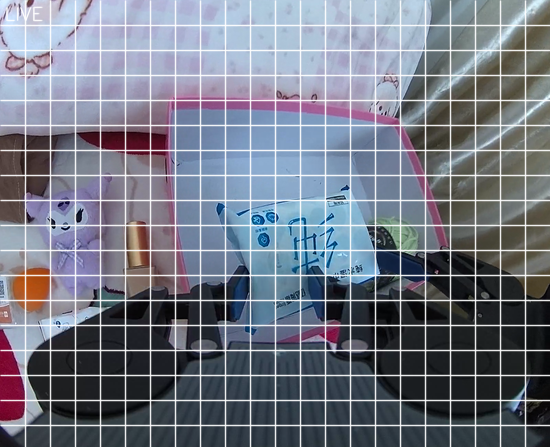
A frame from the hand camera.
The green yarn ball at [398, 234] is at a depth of twenty-eight centimetres.
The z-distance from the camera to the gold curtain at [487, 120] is thirty-nine centimetres.
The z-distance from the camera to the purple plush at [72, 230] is eighteen centimetres.
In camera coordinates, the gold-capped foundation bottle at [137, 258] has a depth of twenty-two centimetres.
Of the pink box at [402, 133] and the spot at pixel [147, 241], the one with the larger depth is the pink box at [402, 133].
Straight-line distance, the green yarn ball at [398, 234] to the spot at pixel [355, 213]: thirteen centimetres.
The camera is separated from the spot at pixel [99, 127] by twenty centimetres.
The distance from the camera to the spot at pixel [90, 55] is fourteen centimetres.
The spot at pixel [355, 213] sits eighteen centimetres from the camera.
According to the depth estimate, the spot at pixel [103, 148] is twenty-four centimetres from the camera.
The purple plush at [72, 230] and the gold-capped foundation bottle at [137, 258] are seven centimetres apart.
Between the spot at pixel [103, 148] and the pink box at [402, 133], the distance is thirty-seven centimetres.
